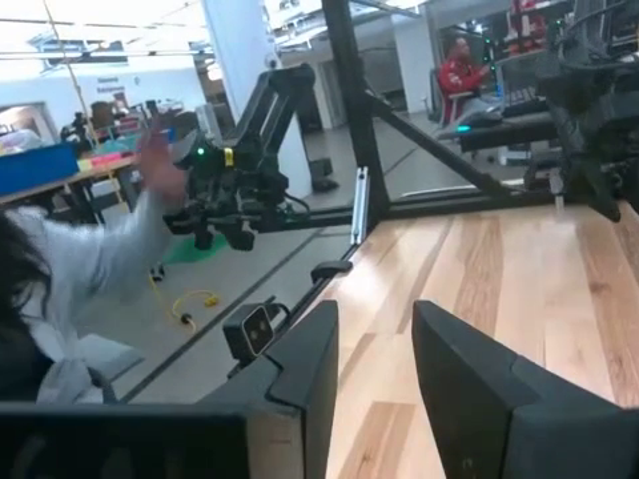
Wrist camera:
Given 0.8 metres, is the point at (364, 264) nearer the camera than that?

Yes

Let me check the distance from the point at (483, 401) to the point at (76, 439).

Straight line: 0.06 metres.

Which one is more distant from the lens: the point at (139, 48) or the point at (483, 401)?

The point at (139, 48) sits farther back.

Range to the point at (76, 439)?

0.04 metres from the camera.

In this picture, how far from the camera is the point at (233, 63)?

3.12 metres, roughly.

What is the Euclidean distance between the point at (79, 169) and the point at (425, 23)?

The distance is about 3.75 metres.

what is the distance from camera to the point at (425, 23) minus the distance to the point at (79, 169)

About 2.45 metres further away.

